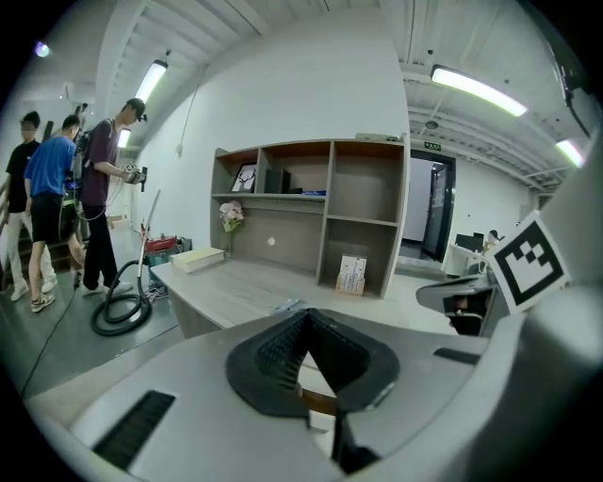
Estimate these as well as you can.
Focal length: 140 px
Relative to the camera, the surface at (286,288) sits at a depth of 50.1 centimeters.
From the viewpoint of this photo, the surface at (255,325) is 7.8 centimeters away.
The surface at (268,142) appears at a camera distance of 69.7 centimeters.
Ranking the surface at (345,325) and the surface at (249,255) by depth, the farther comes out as the surface at (249,255).
